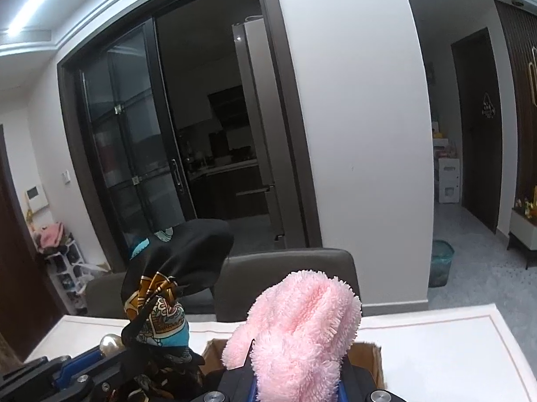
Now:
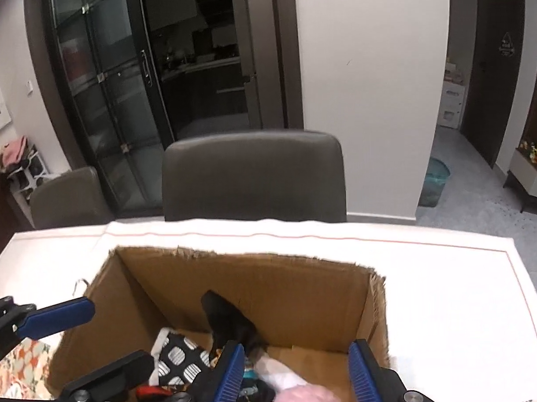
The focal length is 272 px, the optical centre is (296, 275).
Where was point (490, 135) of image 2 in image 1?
[489, 202]
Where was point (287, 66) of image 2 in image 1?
[301, 177]
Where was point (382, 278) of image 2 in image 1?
[379, 348]
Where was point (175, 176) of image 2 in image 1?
[226, 285]
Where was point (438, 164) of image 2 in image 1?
[443, 245]
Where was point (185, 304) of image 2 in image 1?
hidden
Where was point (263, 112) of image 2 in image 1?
[283, 219]
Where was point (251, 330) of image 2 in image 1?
hidden
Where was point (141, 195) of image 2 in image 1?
hidden
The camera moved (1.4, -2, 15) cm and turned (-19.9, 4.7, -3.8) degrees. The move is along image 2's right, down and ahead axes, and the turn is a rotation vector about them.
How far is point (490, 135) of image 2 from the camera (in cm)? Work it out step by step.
Match in image 1: (489, 202)
Lens distortion: too large to triangulate
Depth by eye ≈ 188.0 cm
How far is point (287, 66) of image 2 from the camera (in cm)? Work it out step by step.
Match in image 1: (301, 177)
Lens distortion: too large to triangulate
Depth by eye ≈ 85.2 cm
